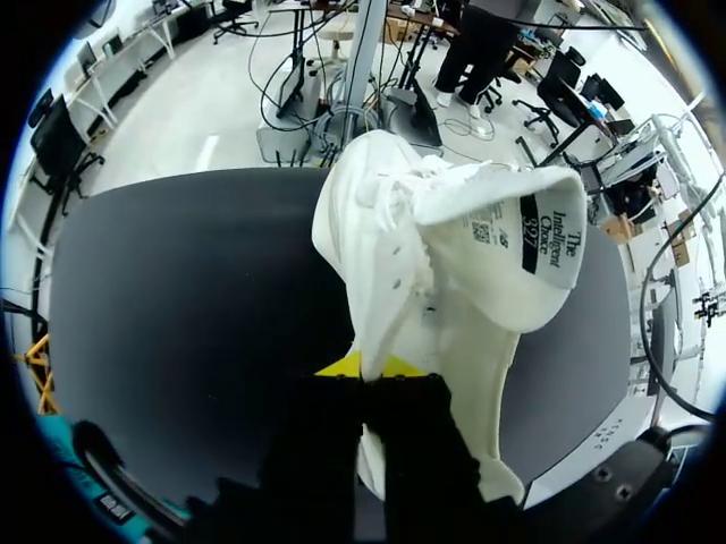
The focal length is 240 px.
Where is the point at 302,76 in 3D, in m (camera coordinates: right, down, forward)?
(-0.241, -0.693, 0.641)

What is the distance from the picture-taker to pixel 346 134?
37.14 inches

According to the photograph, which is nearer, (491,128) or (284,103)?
(284,103)

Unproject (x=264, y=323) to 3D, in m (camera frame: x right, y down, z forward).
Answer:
(-0.085, 0.047, 0.180)

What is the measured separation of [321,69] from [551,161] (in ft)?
6.197

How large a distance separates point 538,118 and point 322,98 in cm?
229.4

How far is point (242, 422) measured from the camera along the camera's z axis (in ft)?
0.493

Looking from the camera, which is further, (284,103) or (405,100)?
(405,100)

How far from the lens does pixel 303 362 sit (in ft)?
0.580

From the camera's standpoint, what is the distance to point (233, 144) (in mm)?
1095

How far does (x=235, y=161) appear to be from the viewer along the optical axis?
1.062 metres

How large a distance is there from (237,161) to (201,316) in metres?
1.219

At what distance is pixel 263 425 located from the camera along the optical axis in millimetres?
154

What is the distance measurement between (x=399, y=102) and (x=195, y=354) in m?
1.112

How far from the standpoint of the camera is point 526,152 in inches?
58.21

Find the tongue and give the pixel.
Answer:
(511, 243)

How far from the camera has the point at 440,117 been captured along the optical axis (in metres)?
1.430

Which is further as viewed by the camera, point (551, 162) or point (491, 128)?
point (491, 128)
